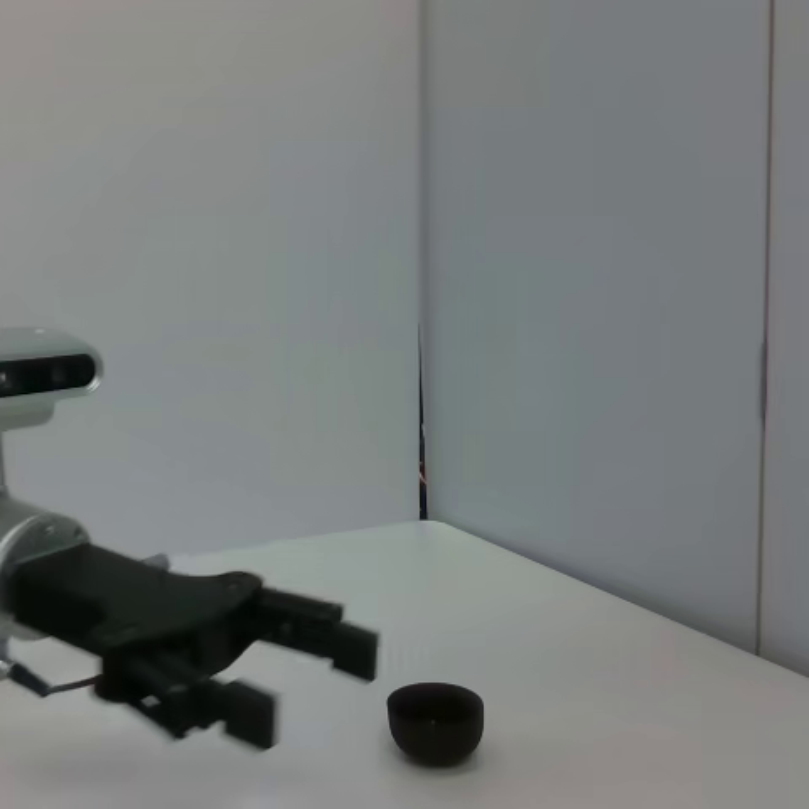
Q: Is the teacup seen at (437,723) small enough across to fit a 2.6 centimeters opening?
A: no
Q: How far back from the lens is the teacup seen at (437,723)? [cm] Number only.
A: 51.0
